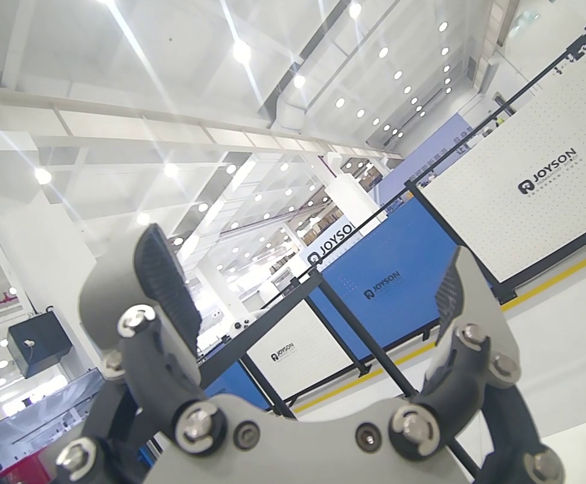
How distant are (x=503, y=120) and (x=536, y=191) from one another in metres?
0.551

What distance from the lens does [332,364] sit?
9.746 ft

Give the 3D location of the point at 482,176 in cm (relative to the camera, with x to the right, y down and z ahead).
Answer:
(137.8, -47.4, 200.6)

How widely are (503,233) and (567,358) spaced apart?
99.9 centimetres

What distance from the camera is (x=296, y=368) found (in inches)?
125.72

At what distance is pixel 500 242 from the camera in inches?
80.67

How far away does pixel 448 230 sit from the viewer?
219.5 centimetres

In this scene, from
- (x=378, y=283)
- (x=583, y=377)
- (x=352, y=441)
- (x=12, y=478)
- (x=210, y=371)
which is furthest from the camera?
(x=378, y=283)

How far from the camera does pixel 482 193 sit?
2030 mm

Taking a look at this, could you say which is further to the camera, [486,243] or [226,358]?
[486,243]

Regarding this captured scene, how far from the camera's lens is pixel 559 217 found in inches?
72.14

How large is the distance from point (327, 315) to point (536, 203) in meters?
1.957

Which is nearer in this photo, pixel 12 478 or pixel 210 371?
pixel 12 478

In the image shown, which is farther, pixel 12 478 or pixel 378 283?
pixel 378 283

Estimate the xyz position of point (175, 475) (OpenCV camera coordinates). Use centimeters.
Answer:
(-2.2, 4.4, 5.4)

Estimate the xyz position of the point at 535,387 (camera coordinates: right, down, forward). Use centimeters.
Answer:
(116.3, 70.6, 128.9)

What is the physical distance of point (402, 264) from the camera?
244.1cm

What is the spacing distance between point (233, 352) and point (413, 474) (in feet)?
1.307

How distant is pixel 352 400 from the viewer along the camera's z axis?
8.371 feet

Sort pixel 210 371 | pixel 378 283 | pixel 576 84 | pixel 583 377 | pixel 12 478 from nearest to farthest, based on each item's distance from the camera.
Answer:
pixel 12 478, pixel 210 371, pixel 583 377, pixel 576 84, pixel 378 283

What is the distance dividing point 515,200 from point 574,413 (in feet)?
4.638

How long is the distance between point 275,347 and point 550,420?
254.2 cm

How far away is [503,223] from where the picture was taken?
2.009 meters
